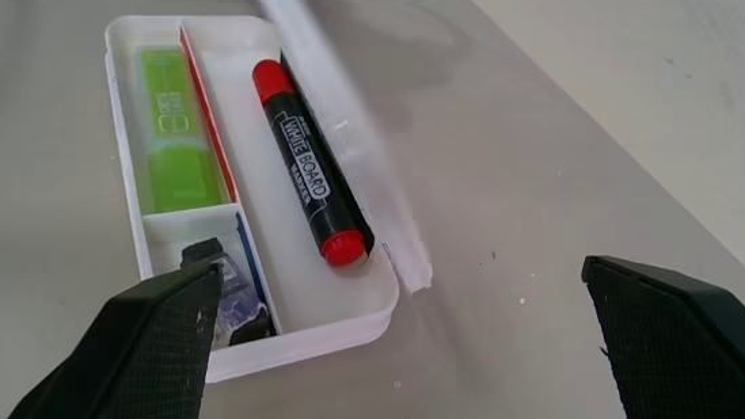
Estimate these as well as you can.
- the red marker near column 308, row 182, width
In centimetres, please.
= 2.0
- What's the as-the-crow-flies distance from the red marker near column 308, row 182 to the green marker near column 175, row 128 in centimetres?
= 6.6
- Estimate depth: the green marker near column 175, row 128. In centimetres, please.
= 23.6
